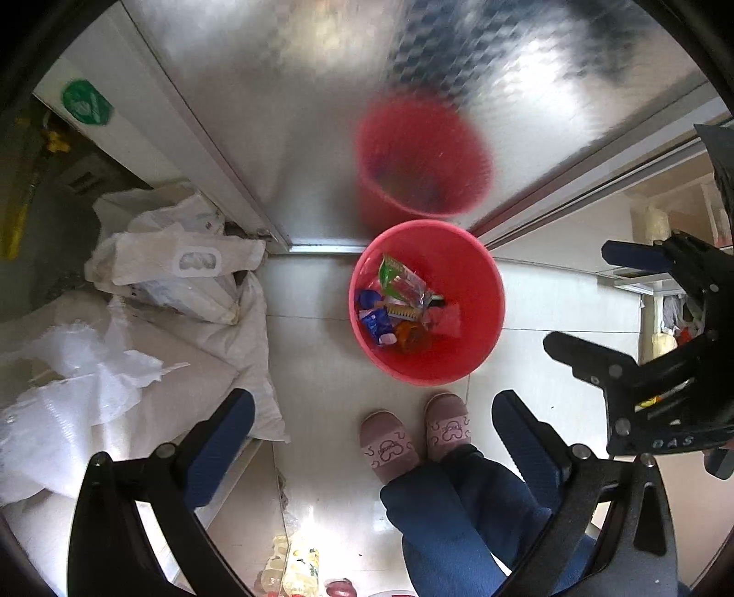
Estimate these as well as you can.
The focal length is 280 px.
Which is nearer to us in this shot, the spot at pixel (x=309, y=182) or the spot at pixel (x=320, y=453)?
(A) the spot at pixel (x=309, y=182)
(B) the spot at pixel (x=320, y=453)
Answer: (A)
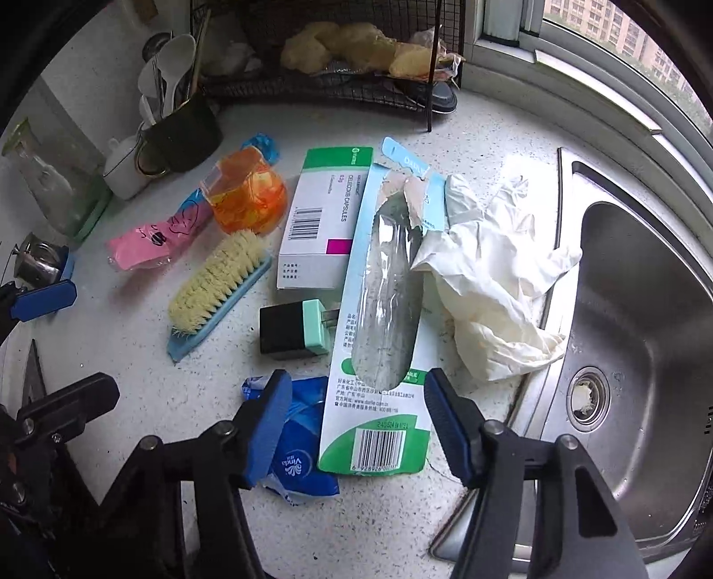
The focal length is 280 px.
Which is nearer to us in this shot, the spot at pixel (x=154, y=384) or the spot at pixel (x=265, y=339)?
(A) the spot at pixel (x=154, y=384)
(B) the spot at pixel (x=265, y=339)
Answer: (B)
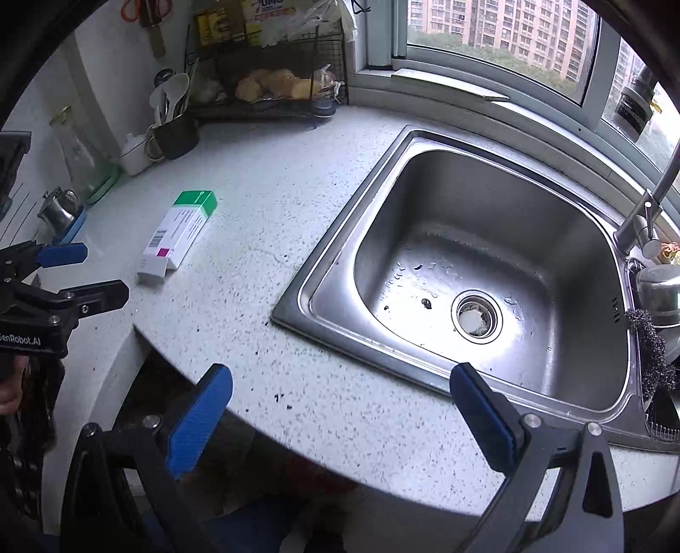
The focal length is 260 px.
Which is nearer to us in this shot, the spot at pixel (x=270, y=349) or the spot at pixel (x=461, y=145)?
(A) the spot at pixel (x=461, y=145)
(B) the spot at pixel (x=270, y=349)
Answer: (B)
